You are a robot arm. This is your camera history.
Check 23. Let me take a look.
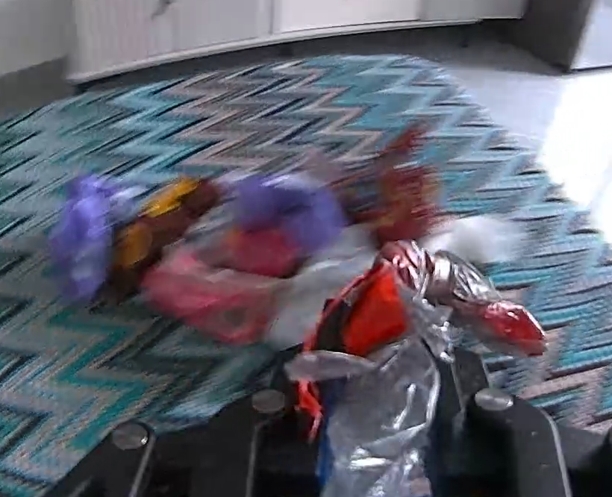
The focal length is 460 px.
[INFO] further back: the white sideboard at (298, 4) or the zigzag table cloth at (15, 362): white sideboard
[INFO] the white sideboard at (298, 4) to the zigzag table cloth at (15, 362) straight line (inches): 53.1
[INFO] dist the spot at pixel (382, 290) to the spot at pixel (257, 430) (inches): 1.9
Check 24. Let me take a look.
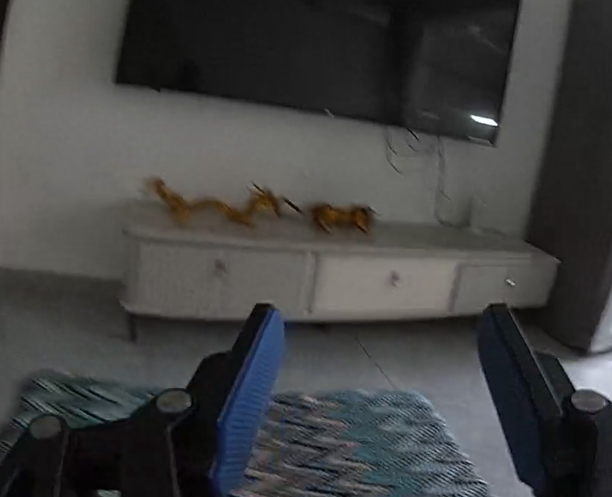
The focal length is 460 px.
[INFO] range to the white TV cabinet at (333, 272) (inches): 62.5
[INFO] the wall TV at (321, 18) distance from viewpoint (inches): 58.0
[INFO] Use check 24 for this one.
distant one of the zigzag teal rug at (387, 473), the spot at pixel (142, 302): spot at pixel (142, 302)
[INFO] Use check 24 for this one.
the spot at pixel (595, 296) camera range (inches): 67.2
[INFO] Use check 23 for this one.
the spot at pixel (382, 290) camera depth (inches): 4.3
